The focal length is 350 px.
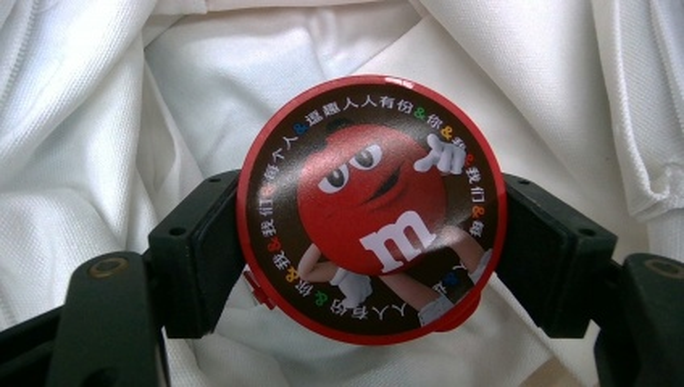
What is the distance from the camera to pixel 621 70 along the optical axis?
0.359 ft

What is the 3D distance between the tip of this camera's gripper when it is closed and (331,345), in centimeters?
5.7

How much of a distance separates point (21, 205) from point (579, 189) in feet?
0.662

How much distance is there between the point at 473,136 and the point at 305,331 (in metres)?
0.100

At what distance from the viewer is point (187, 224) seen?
0.070 metres

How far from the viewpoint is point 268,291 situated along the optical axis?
7.5 cm

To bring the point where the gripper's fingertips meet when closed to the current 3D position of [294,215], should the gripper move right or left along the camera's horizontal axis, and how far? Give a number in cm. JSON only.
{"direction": "left", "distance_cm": 2.0}

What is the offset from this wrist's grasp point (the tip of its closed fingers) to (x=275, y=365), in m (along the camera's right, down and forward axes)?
(-0.033, 0.052, 0.007)

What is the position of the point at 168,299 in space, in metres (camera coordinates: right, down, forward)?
(-0.035, 0.021, 0.070)

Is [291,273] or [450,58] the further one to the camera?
[450,58]

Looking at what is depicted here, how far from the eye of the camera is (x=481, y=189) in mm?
78

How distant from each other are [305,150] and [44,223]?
0.299 ft

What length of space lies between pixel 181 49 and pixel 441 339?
0.172 metres

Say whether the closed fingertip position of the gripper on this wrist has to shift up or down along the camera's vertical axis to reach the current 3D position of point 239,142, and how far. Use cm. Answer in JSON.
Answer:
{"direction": "up", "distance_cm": 3.1}

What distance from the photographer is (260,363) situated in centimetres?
11.7

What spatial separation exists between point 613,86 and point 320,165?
10.2cm

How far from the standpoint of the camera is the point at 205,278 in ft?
0.231

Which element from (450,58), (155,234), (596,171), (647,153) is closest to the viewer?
(155,234)

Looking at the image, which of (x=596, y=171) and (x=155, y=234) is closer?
(x=155, y=234)

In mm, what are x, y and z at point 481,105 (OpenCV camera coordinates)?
(61, -39, 154)

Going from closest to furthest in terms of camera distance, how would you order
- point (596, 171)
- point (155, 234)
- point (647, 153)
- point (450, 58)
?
point (155, 234) < point (647, 153) < point (596, 171) < point (450, 58)

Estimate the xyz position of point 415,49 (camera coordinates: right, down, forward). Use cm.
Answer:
(3.3, -6.6, 15.9)

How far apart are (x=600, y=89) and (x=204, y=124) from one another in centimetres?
16.2

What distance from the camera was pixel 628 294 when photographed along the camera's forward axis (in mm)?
62

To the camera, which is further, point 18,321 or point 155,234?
point 18,321

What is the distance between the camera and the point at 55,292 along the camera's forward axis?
0.103m

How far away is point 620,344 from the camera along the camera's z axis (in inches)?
2.52
